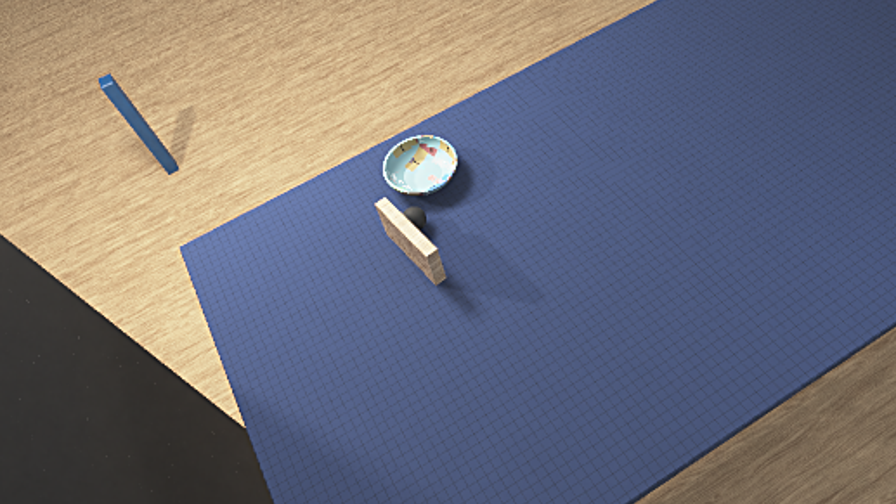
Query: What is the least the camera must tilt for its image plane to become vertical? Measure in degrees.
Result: 56 degrees
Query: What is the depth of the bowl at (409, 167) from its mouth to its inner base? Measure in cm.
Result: 2.9 centimetres
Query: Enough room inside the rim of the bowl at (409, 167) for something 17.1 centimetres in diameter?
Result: no
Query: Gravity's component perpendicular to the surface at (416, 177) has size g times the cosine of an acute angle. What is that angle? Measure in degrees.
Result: 1 degree
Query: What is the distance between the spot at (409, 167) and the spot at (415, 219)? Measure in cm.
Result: 13.9 centimetres
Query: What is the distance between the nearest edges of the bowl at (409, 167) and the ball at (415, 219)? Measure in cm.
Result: 2.3 centimetres
